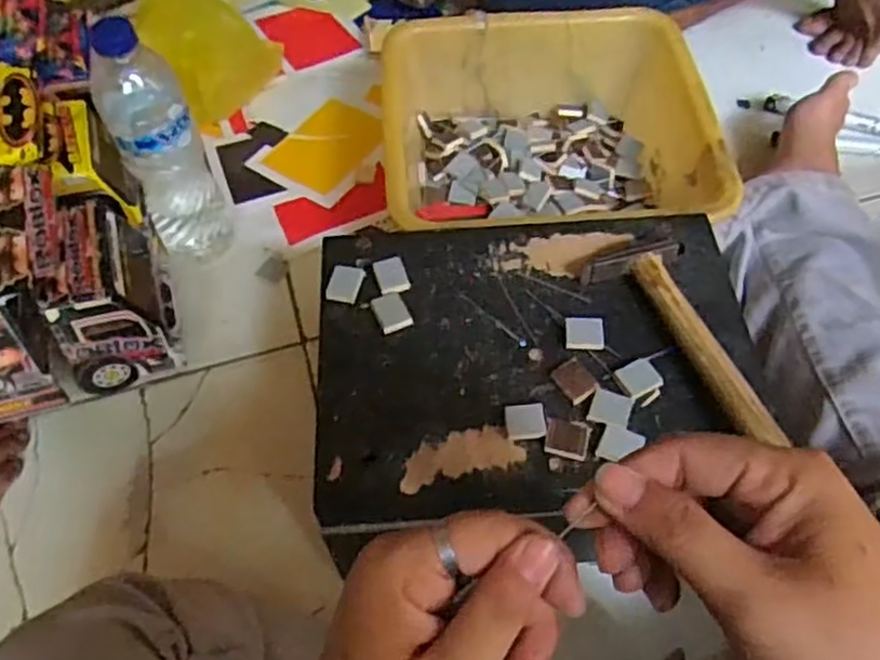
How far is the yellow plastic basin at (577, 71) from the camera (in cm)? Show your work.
Edges: (383, 132), (719, 121)
True size ≈ 30.0 cm
Size in pixels = √((719 - 383)² + (132 - 121)²) = 336 px
Focal length ≈ 730 px
Depth = focal length · true size / size in pixels = 730 · 30.0 / 336 = 65.2 cm
